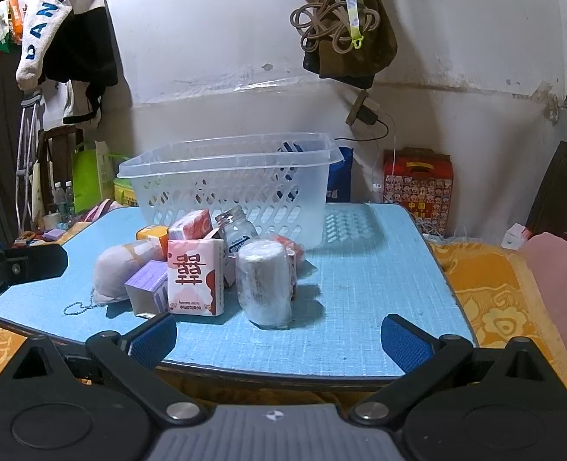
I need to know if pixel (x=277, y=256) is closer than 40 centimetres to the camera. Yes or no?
Yes
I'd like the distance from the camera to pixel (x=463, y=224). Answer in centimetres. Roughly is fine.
In this image, the depth of pixel (x=463, y=224) is roughly 110 centimetres.
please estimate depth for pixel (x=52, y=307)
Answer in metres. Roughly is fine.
From where the picture was taken, pixel (x=52, y=307) is about 0.29 metres away.
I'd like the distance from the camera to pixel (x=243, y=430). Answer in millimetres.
Measured from the camera, pixel (x=243, y=430) is 50 millimetres away.
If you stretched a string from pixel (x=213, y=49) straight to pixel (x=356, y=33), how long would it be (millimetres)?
The distance from pixel (x=213, y=49) to pixel (x=356, y=33) is 592 millimetres.
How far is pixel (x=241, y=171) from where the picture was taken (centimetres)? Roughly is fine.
Seen from the camera, pixel (x=241, y=171) lies at a depth of 34 centimetres.
